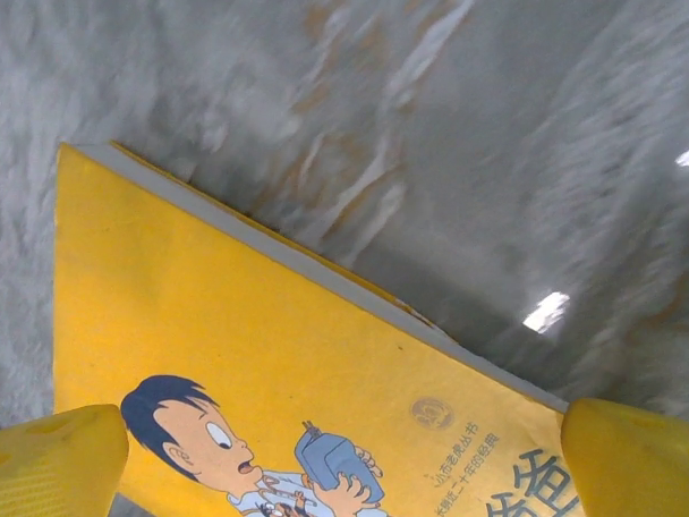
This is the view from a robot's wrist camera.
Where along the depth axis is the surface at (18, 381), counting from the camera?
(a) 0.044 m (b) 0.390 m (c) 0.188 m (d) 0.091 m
c
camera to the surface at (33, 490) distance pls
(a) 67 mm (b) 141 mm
a
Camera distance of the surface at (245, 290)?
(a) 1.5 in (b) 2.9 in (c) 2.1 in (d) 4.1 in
d
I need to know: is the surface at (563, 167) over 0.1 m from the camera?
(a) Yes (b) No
b
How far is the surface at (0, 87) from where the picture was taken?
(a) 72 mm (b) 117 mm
b
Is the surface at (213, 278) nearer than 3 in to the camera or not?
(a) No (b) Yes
a
